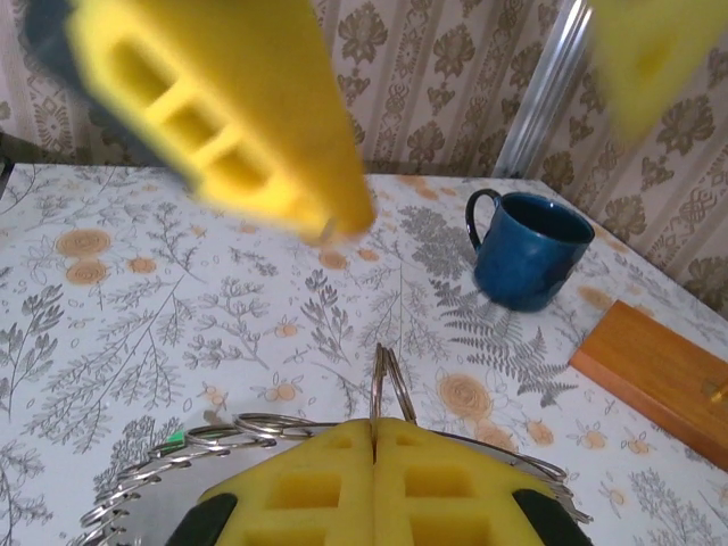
Query: What's the distance between the blue mug at (529,243) and the spot at pixel (60,342) (centimetres)?
Result: 35.6
Query: Of the blue mug at (529,243) and the spot at pixel (653,280), which one is farther from the camera?
Result: spot at pixel (653,280)
Query: Work out how far the spot at pixel (302,393) is from the camera's viewpoint. Report lengths in centimetres.
Result: 29.7
Query: I need to know if the spot at pixel (168,264) is closer than 20 cm to the camera. Yes or no?
Result: No.
